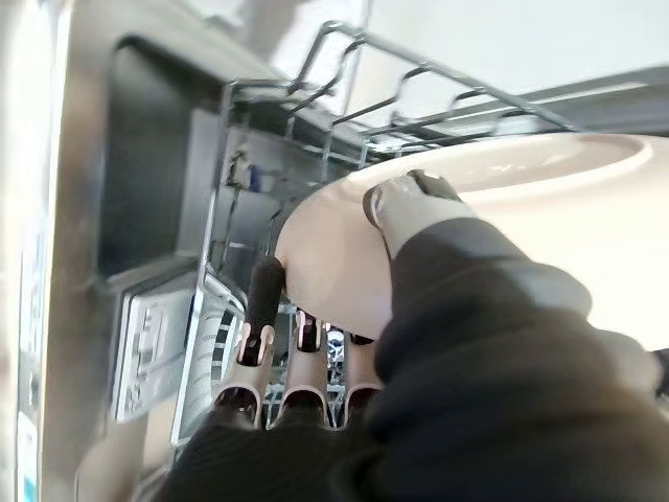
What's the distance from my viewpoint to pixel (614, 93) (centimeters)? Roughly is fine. Around 23 cm.
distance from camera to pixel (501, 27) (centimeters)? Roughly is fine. Somewhere near 31 cm.
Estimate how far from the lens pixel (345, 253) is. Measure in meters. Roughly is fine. Somewhere near 0.11 m.
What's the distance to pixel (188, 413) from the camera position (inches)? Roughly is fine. Looks like 12 in.
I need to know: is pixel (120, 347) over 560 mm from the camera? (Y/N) N
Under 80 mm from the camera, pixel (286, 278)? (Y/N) N
